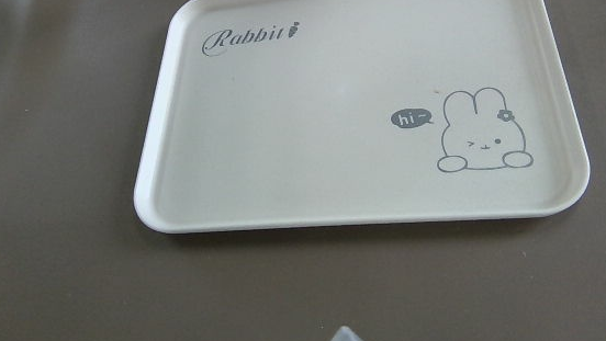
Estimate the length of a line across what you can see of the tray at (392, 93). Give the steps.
Actual size ≈ 30.9 cm
Edge pixels: (154, 100), (565, 82)
Size in the image = √((565 − 154)² + (100 − 82)²) = 411 px
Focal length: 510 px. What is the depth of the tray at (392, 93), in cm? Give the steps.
Distance from the camera = focal length × actual size / size in the image = 510 × 30.9 / 411 = 38.3 cm
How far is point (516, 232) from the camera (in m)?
0.311
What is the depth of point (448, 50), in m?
0.387
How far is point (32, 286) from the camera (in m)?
0.369
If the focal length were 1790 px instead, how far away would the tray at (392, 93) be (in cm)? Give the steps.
Distance from the camera = focal length × actual size / size in the image = 1790 × 30.9 / 411 = 134.6 cm
